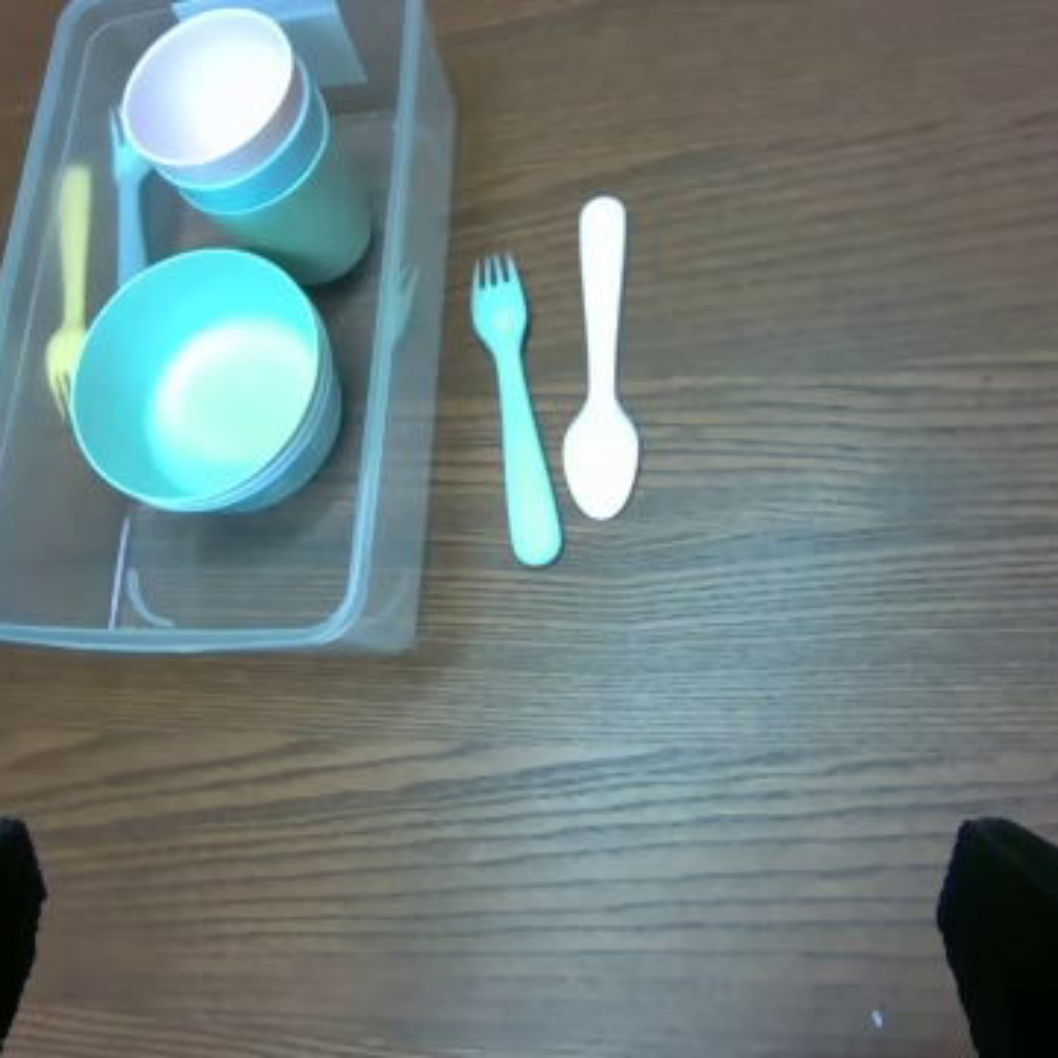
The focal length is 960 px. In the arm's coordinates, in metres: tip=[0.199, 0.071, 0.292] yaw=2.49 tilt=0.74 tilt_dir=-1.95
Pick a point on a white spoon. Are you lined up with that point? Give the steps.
White spoon: at (598, 442)
Going straight down, the gripper lands at: (659, 816)
Offset right in the picture ≈ -0.019 m
Offset up in the picture ≈ 0.159 m
Picture right, in the arm's axes = (cos(yaw), sin(yaw)) = (cos(2.49), sin(2.49)) = (-0.795, 0.606)
Picture up, in the arm's axes = (-sin(yaw), cos(yaw)) = (-0.606, -0.795)
Move = offset right · picture right + offset up · picture up = -0.019 · (-0.795, 0.606) + 0.159 · (-0.606, -0.795) = (-0.081, -0.138) m
Goal = tip + move = (0.199, 0.071) + (-0.081, -0.138) = (0.118, -0.067) m
Distance to move = √((-0.081)² + (-0.138)²) = 0.160 m
Lined up (within 0.02 m)? 0.160 ≥ 0.02, so no
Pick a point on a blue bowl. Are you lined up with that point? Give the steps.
Blue bowl: at (207, 392)
Going straight down, the gripper lands at: (659, 816)
Offset right in the picture ≈ -0.210 m
Offset up in the picture ≈ 0.197 m
Picture right, in the arm's axes = (cos(yaw), sin(yaw)) = (cos(2.49), sin(2.49)) = (-0.795, 0.606)
Picture up, in the arm's axes = (-sin(yaw), cos(yaw)) = (-0.606, -0.795)
Move = offset right · picture right + offset up · picture up = -0.210 · (-0.795, 0.606) + 0.197 · (-0.606, -0.795) = (0.048, -0.284) m
Goal = tip + move = (0.199, 0.071) + (0.048, -0.284) = (0.247, -0.213) m
Distance to move = √(0.048² + (-0.284)²) = 0.288 m
Lined up (within 0.02 m)? 0.288 ≥ 0.02, so no
